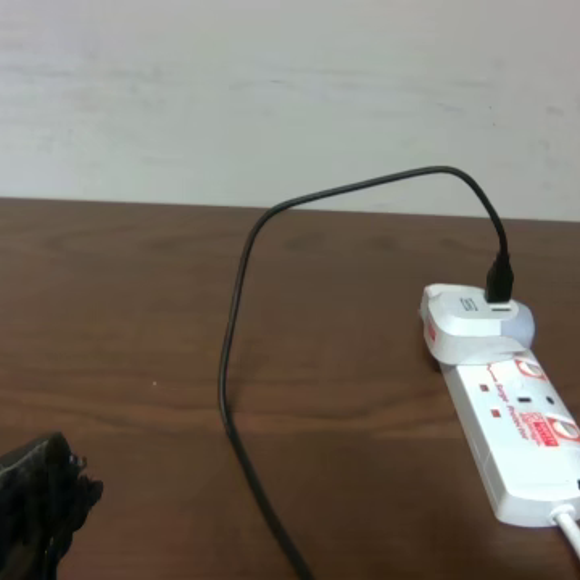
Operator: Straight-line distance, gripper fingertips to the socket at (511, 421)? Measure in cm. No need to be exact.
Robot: Around 23 centimetres.
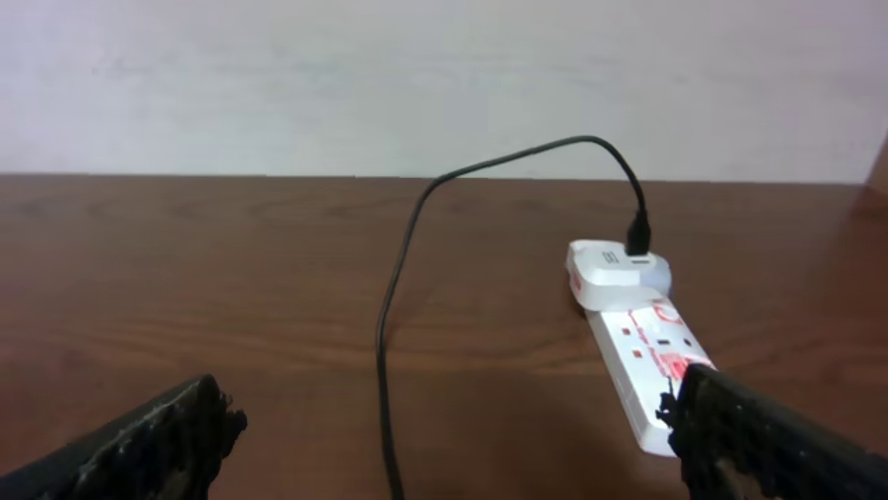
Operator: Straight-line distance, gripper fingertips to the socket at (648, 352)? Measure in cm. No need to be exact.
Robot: Around 25 centimetres.
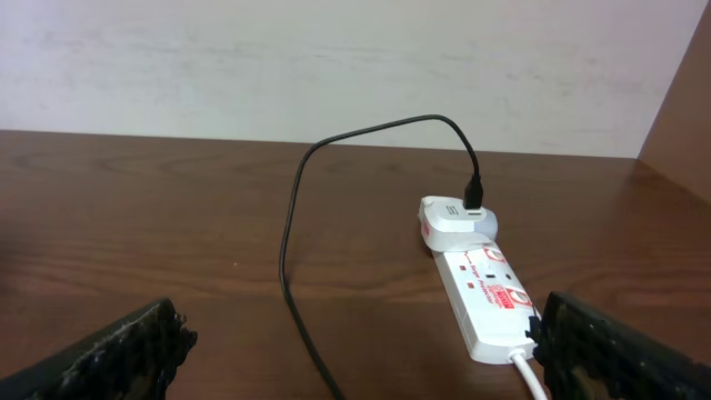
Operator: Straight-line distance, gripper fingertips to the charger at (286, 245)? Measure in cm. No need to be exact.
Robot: Around 27 centimetres.
